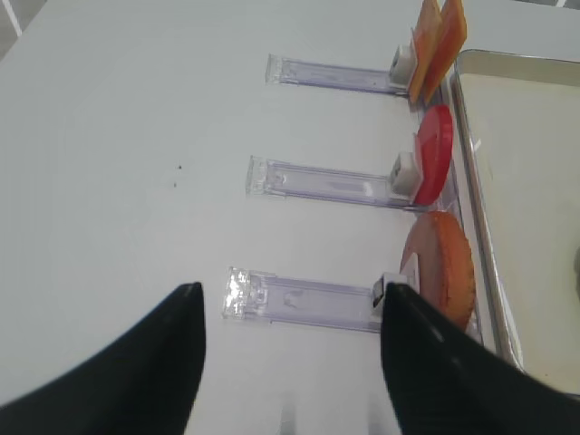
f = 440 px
Pick the farther one: point x=556, y=359 or point x=260, y=218.
Point x=260, y=218
What distance is point x=415, y=149 from the camera at, in inches?
Approximately 13.9in
Point x=415, y=149 is how far from point x=260, y=218, in inches?
Approximately 5.3in
How far is point x=127, y=94 from me, looking through this camera, in inches?
Approximately 17.3in
Could you work out the distance between point x=450, y=201 and point x=556, y=359, in inches?
Approximately 5.0in
